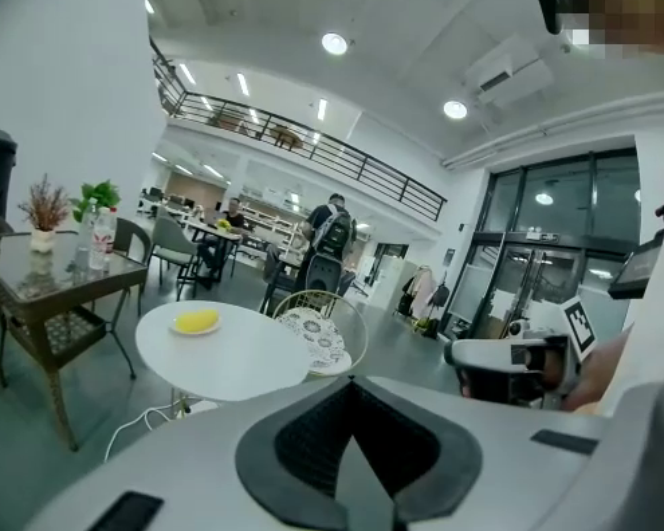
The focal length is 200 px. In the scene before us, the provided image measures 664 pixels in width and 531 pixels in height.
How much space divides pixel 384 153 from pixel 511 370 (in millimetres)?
6020

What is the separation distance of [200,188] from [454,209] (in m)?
8.241

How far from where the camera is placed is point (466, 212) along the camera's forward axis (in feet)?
15.057

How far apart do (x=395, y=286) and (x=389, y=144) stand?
4086 mm

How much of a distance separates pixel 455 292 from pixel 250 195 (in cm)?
576.1

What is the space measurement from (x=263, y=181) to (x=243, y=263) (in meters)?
2.397

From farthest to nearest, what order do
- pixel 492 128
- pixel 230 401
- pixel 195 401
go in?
1. pixel 492 128
2. pixel 195 401
3. pixel 230 401

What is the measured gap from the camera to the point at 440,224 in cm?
541.8

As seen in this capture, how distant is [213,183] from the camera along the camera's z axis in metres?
6.436

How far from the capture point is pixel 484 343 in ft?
0.526

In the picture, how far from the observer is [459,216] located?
4.797m

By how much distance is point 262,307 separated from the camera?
7.448ft

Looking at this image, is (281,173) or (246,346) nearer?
(246,346)

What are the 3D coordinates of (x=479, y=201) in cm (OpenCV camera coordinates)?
(375.6, -170.5, 436.6)

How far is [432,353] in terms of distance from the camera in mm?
3231

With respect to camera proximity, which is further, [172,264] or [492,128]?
[492,128]

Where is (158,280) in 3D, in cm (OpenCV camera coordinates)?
(-207.4, 15.5, 203.9)

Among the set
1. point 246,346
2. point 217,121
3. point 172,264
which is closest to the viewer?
point 246,346

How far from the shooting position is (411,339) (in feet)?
11.981

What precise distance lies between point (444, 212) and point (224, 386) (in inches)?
254.15

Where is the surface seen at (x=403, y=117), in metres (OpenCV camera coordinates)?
(1.859, -4.085, 4.679)

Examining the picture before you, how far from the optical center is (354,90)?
4.336 m
